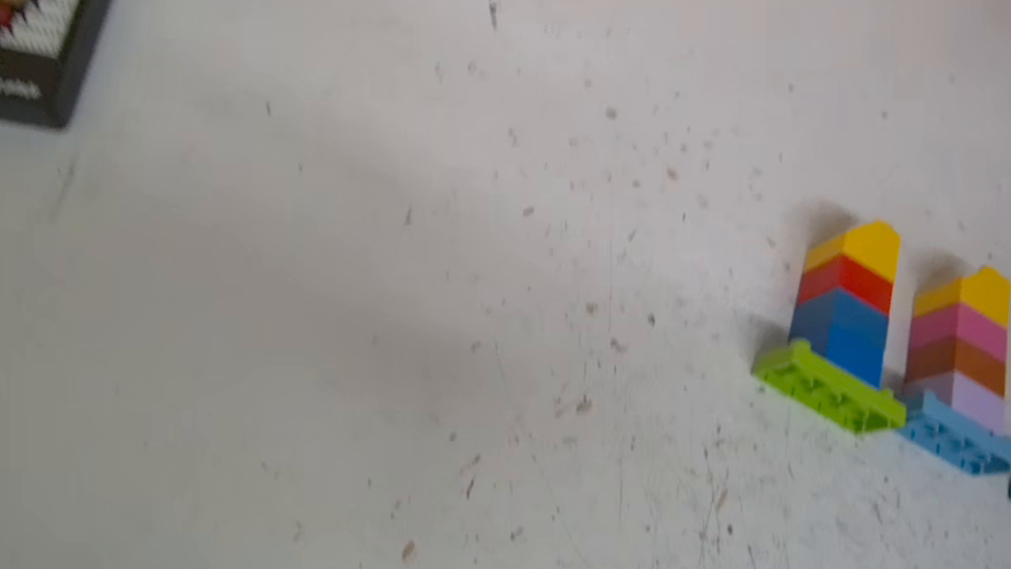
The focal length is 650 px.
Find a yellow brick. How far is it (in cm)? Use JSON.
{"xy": [873, 245], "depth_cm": 33.4}
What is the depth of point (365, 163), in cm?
30.2
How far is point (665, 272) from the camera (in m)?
0.329
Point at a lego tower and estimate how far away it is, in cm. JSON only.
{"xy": [827, 366], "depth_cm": 30.0}
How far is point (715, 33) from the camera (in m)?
0.399
